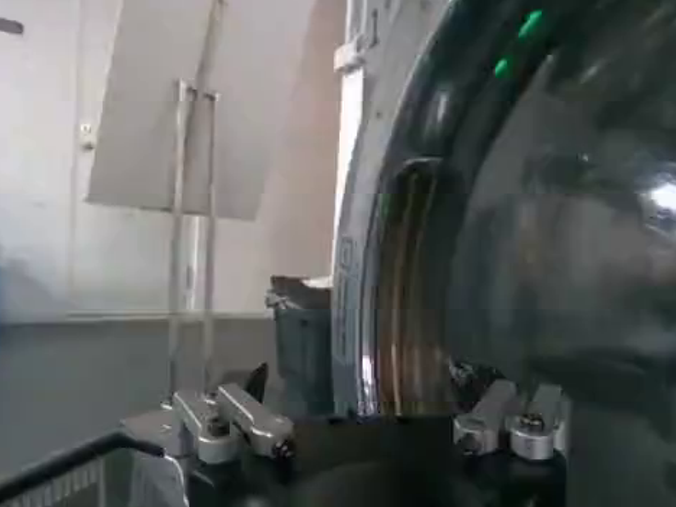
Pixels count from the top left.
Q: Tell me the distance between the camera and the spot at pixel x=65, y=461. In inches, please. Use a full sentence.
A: The spot at pixel x=65, y=461 sits 29.3 inches from the camera.
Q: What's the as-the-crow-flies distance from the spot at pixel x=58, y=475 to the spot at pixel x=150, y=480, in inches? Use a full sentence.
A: The Euclidean distance from the spot at pixel x=58, y=475 to the spot at pixel x=150, y=480 measures 5.6 inches.
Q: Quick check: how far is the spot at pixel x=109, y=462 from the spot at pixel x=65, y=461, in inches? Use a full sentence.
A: The distance separating the spot at pixel x=109, y=462 and the spot at pixel x=65, y=461 is roughly 3.2 inches.
